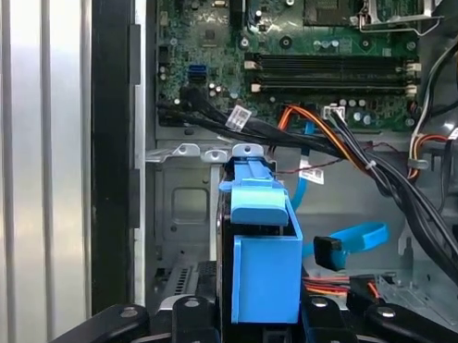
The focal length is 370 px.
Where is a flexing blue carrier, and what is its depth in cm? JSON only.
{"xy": [267, 260], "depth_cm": 11.1}
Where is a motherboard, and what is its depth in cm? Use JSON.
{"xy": [263, 12], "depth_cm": 34.3}
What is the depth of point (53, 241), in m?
0.367
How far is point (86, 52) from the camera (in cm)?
36.5
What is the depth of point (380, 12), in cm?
34.1
